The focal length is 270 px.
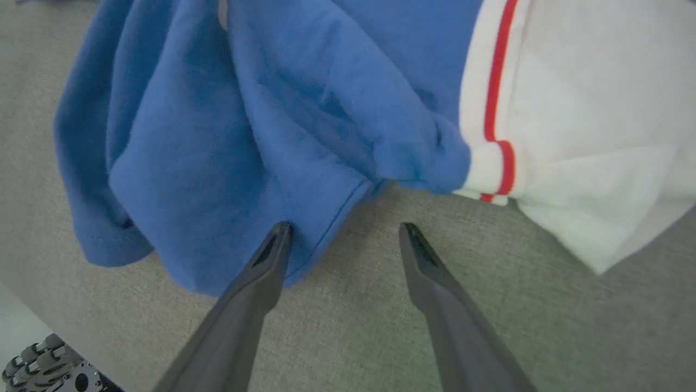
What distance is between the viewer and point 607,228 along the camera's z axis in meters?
0.097

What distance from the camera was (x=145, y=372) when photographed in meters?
0.132

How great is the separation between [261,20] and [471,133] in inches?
4.11

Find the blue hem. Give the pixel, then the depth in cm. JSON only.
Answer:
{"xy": [304, 218], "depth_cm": 10.7}

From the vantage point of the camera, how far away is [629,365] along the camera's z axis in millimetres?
91

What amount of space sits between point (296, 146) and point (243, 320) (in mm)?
65

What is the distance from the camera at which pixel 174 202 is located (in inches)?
3.97

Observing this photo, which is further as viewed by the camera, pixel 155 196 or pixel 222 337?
pixel 155 196

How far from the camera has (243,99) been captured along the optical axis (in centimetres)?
11.6

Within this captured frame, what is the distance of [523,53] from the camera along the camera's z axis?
0.117 meters

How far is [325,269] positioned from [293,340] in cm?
3.4

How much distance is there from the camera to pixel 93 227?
11.6cm

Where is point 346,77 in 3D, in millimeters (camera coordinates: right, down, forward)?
(0, -46, 104)

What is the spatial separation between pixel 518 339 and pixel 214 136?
0.143 m

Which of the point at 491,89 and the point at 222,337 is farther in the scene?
the point at 491,89

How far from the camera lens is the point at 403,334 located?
107 mm

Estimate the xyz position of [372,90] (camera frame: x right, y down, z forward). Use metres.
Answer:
(0.010, -0.038, 0.099)
